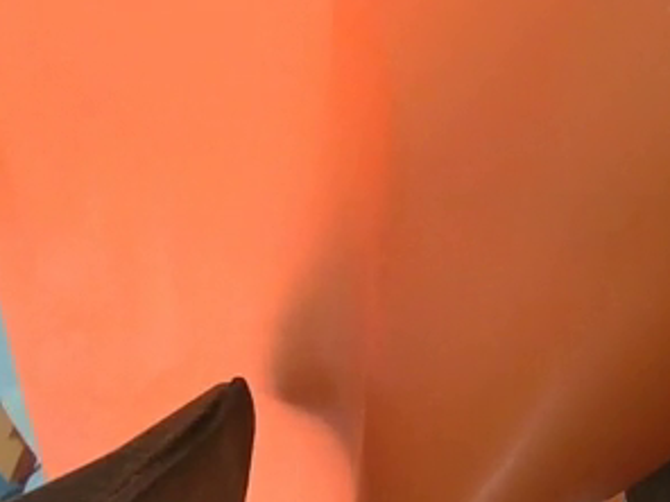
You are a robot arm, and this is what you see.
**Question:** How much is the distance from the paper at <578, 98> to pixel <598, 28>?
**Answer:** 8 millimetres

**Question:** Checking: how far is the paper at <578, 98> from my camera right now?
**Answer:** 96 millimetres

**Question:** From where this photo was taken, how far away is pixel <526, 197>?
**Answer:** 103 millimetres

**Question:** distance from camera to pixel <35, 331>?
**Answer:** 194 millimetres

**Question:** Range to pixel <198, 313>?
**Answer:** 162 millimetres

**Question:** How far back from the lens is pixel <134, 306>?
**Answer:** 174 millimetres

